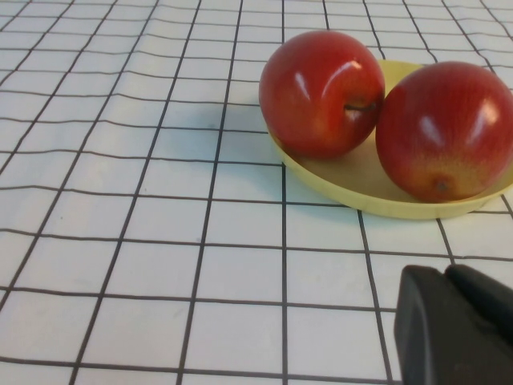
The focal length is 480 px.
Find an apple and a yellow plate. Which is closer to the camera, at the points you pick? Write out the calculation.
Apple: at (321, 88), depth ≈ 29.3 cm
Yellow plate: at (355, 180), depth ≈ 33.3 cm
Compare the depths: 29.3 < 33.3
Answer: apple
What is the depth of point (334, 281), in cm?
27.1
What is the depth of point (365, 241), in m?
0.293
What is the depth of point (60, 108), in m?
0.404
